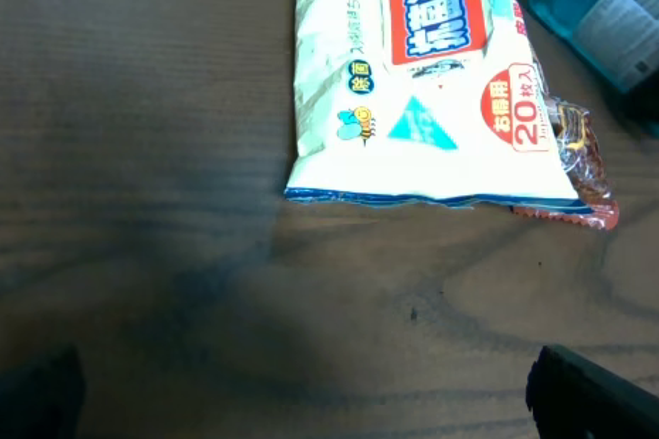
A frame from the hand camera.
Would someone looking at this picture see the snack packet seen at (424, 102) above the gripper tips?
Yep.
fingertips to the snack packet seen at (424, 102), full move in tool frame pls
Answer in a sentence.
Measured from the fingertips in gripper coordinates, the snack packet seen at (424, 102) lies 0.051 m right, 0.027 m up and 0.121 m forward.
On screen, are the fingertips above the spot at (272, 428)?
Yep.
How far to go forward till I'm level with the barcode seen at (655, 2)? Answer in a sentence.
Moving straight along its axis, the tool tip reaches the level of the barcode seen at (655, 2) after 0.188 m.
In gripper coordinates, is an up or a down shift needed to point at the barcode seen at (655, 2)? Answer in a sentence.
In the gripper frame, pointing straight at the barcode seen at (655, 2) requires the gripper to move up.
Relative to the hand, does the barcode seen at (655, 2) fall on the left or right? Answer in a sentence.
To reach the barcode seen at (655, 2), the hand has to go right.
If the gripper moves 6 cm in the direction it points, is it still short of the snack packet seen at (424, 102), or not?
Yep
